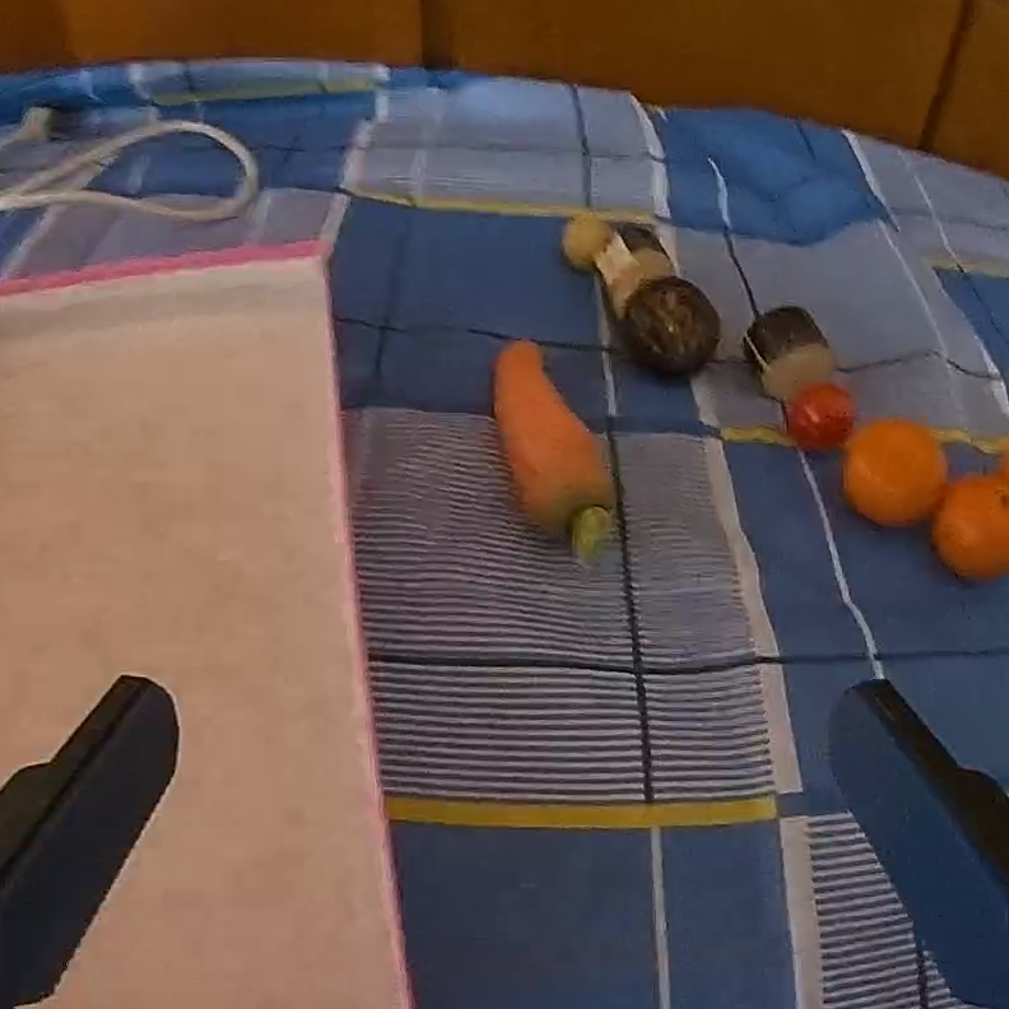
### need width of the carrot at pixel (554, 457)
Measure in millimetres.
Approximately 31 mm.

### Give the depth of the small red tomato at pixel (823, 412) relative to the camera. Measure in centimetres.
29.3 cm.

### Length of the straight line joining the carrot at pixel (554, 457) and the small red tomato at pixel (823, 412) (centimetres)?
Best guess: 11.7 cm.

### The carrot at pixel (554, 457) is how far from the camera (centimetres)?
Roughly 25.8 cm from the viewpoint.

